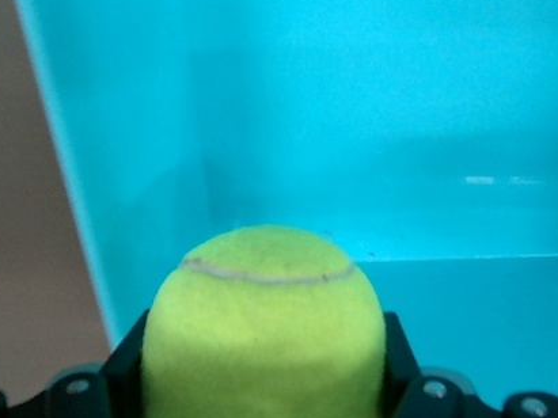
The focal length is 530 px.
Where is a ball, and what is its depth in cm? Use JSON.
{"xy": [265, 342], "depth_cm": 11.4}
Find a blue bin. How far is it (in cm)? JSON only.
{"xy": [436, 44], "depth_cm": 23.3}
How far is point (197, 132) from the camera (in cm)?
24.9
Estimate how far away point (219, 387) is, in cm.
11.3
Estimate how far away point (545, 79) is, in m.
0.24
